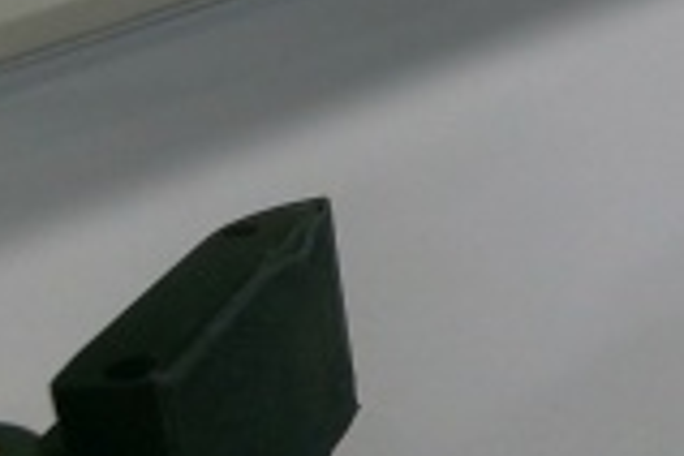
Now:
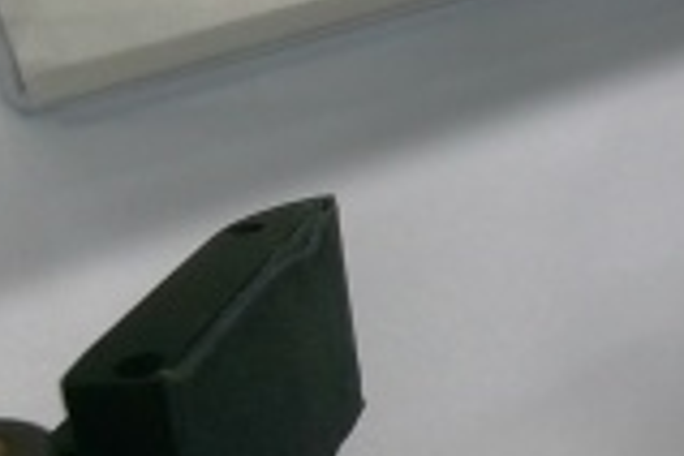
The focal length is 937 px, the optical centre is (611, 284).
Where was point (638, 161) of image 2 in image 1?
[537, 126]
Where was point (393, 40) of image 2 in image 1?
[263, 12]
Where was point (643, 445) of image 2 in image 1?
[550, 434]
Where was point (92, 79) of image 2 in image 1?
out of view
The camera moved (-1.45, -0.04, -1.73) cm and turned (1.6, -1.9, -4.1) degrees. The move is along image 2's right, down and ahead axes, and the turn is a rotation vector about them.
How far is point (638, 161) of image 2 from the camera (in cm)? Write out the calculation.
In image 1: (537, 126)
Lens distortion: small
With the camera's turn undone = (537, 126) rotated by (-1.6, 1.9, 4.1) degrees = (579, 149)
Shift in x = 579 − 638 = -59 px
Pixels from centre = 579 − 611 = -32 px
Depth = (focal length × move right − pixels from centre × move ahead) / shift = (937 × (-1.45) − (-32) × (-1.73)) / (-59) = (-1358.65 − 55.36) / (-59) = -1414.01 / (-59) = 24.0 cm
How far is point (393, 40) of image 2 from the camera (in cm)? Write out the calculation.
In image 1: (263, 12)
Lens distortion: small
With the camera's turn undone = (263, 12) rotated by (-1.6, 1.9, 4.1) degrees = (319, 20)
Shift in x = 319 − 393 = -74 px
Pixels from centre = 319 − 611 = -292 px
Depth = (focal length × move right − pixels from centre × move ahead) / shift = (937 × (-1.45) − (-292) × (-1.73)) / (-74) = (-1358.65 − 505.16) / (-74) = -1863.81 / (-74) = 25.2 cm
